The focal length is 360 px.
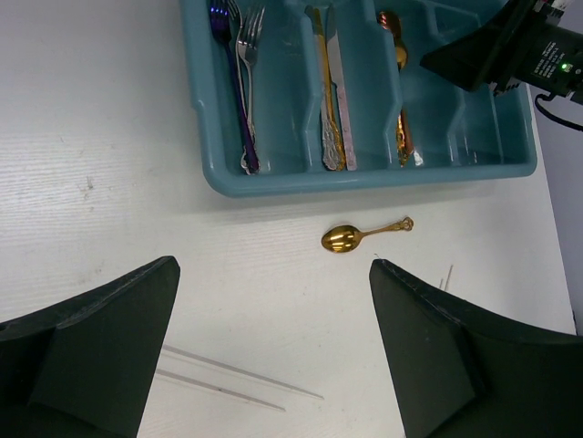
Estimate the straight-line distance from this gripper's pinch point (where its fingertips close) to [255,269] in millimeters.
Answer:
270

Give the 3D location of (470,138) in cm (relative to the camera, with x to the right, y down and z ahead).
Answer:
(30.4, -14.4, 58.9)

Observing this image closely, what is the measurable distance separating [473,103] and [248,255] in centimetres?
45.6

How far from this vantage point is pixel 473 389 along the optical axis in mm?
70

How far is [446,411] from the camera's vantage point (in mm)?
82

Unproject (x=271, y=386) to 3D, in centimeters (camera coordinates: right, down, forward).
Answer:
(-1.8, 18.6, 40.8)

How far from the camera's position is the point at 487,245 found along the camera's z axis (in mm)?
606

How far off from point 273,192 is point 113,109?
0.19 m

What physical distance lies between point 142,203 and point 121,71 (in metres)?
0.14

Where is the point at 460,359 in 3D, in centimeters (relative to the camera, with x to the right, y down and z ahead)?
(3.7, 2.9, 7.5)

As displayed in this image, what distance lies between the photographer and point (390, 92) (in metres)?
0.44

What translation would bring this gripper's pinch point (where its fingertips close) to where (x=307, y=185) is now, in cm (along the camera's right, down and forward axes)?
(2.5, -5.5, 20.2)

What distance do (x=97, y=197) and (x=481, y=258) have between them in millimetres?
576

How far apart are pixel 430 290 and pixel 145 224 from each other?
323 mm

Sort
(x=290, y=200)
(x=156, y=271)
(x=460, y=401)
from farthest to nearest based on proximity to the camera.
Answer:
(x=290, y=200) > (x=156, y=271) > (x=460, y=401)

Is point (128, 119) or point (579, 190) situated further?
point (579, 190)

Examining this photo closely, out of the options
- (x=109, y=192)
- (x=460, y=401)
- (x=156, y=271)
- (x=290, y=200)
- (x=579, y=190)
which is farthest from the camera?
(x=579, y=190)

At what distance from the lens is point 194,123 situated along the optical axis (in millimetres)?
399

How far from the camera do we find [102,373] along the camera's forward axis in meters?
0.09

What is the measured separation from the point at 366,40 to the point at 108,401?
0.49 metres

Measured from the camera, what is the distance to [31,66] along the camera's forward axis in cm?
33.4

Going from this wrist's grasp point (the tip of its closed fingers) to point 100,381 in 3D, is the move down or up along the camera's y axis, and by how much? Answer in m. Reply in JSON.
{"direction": "down", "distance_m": 0.023}

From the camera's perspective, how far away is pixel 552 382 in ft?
0.17

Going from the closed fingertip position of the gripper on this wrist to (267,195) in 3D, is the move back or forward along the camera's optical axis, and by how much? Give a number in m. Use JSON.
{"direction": "forward", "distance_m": 0.187}

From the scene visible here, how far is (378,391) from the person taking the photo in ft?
1.55

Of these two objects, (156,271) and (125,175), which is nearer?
(156,271)

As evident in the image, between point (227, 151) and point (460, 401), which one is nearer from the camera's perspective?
point (460, 401)
